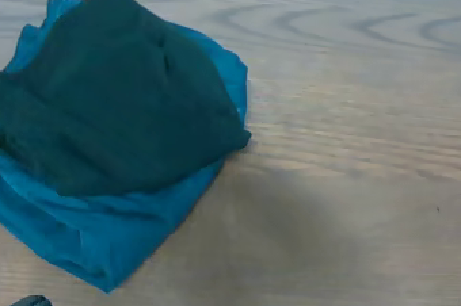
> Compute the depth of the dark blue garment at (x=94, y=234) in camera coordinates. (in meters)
about 0.365 meters
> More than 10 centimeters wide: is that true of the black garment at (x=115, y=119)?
yes
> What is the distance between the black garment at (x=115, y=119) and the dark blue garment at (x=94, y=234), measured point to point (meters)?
about 0.104 meters
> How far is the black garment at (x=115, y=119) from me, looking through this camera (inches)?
about 15.7 inches
